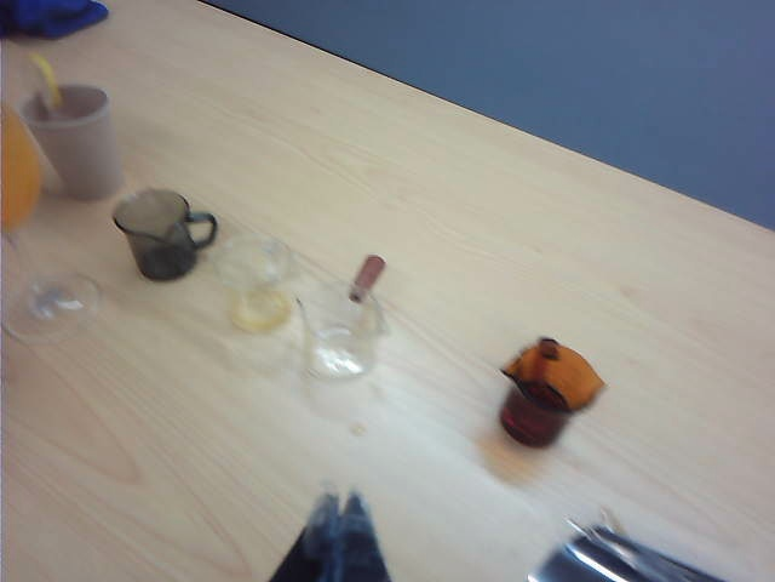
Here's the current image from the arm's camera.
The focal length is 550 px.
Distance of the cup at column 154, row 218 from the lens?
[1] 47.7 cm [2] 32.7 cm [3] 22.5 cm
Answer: [1] 47.7 cm
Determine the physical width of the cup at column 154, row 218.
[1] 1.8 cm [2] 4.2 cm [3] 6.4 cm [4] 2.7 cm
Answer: [3] 6.4 cm
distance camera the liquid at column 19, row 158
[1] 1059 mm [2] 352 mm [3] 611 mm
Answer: [2] 352 mm
